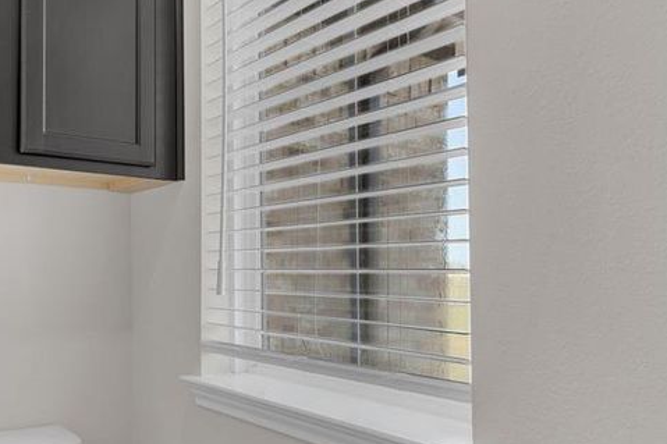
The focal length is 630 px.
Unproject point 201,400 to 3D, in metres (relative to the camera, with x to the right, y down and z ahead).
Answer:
(-0.31, 0.42, 1.43)

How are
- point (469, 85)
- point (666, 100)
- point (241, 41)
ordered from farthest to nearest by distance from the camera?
1. point (241, 41)
2. point (469, 85)
3. point (666, 100)

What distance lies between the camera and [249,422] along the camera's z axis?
4.21 feet

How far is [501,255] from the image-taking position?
92cm

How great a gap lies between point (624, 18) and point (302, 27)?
64 cm

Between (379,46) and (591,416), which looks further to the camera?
(379,46)

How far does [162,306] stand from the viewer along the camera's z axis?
1636 millimetres

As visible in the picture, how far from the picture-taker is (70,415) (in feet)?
5.32

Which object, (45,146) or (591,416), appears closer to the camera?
(591,416)

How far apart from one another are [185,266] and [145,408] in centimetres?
45

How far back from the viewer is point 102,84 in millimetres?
1407

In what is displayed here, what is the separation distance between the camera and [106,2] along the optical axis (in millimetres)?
1427

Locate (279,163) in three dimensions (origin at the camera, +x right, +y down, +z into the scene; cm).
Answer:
(-12, -12, 135)

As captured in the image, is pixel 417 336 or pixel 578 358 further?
pixel 417 336

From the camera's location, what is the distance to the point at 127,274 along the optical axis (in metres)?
1.77

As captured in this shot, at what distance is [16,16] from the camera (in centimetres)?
127

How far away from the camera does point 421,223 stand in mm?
1163

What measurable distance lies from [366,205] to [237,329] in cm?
42

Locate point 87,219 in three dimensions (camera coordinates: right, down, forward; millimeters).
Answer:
(-693, -11, 1707)

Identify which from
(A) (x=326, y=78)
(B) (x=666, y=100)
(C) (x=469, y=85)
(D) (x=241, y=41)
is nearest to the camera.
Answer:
(B) (x=666, y=100)

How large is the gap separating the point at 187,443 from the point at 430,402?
0.69 m

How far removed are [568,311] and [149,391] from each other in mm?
1193

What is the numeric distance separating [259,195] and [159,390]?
610mm
